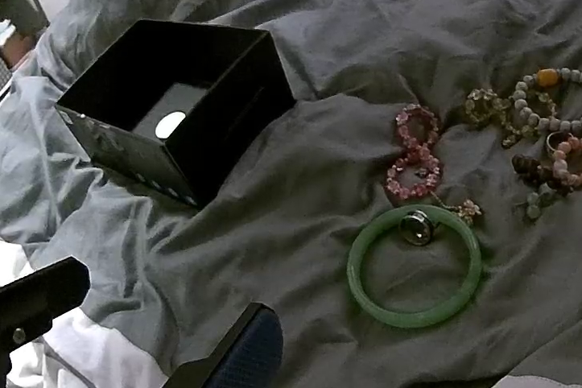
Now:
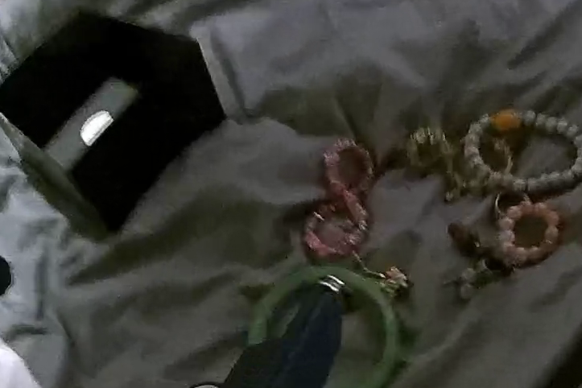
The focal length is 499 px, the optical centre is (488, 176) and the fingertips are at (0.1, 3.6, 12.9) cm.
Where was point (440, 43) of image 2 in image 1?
[482, 19]
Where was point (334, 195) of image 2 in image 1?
[408, 149]
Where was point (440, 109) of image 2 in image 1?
[489, 73]
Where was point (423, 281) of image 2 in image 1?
[495, 208]
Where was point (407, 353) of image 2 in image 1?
[490, 266]
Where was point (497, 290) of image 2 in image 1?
[559, 208]
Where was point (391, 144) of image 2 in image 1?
[452, 104]
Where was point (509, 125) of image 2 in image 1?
[549, 81]
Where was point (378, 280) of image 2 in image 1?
[456, 211]
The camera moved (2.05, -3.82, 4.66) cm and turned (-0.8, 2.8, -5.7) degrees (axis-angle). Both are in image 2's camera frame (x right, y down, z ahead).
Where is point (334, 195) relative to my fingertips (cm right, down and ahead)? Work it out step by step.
Same point in image 1: (408, 149)
Lens distortion: small
With the camera's turn undone = (408, 149) rotated by (0.8, -2.8, 5.7) degrees = (386, 133)
Parallax in y = 133 - 195 = -62 px
Pixels from centre = 133 - 176 = -43 px
Depth = (focal length * move down - pixels from centre * move ahead) / parallax = (499 * (-3.82) - (-43) * 4.66) / (-62) = (-1906.18 - (-200.38)) / (-62) = -1705.8 / (-62) = 27.5 cm
Right of the camera: about -8.8 cm
Down from the camera: about 1.1 cm
Offset = (right, down, depth) - fingertips = (-8.8, 1.1, 27.5) - (0.1, 3.6, 12.9) = (-8.9, -2.5, 14.6) cm
Would closing now pinch that exact spot? no
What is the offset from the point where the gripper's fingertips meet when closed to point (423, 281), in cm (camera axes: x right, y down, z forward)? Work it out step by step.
Same point in image 1: (495, 208)
Lens distortion: small
With the camera's turn undone = (495, 208) rotated by (0.8, -2.8, 5.7) degrees = (468, 200)
Parallax in y = 200 - 281 = -81 px
Pixels from centre = 200 - 176 = 24 px
Depth = (focal length * move down - pixels from centre * move ahead) / parallax = (499 * (-3.82) - 24 * 4.66) / (-81) = (-1906.18 - 111.84) / (-81) = -2018.02 / (-81) = 24.9 cm
Right of the camera: about -3.3 cm
Down from the camera: about 5.4 cm
Offset = (right, down, depth) - fingertips = (-3.3, 5.4, 24.9) - (0.1, 3.6, 12.9) = (-3.4, 1.8, 12.0) cm
Would closing now pinch that exact spot? no
